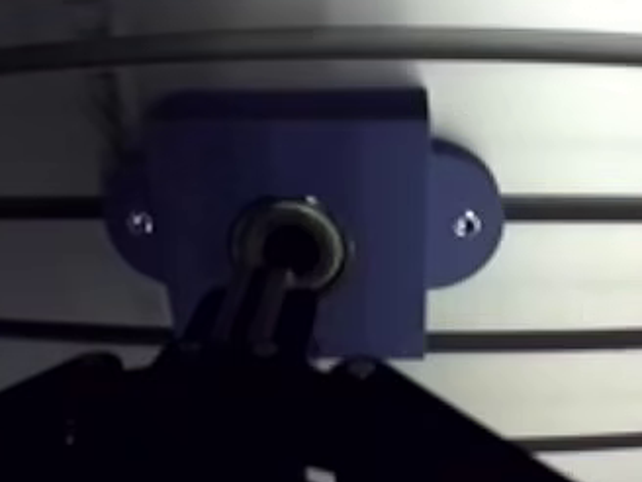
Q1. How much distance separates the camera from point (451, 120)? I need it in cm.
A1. 20.7

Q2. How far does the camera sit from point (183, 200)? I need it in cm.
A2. 20.0

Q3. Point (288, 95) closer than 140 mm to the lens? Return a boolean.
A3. false

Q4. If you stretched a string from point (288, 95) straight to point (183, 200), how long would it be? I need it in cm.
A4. 4.0

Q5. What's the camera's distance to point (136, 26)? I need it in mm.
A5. 201

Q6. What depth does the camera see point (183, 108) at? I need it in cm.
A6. 19.7

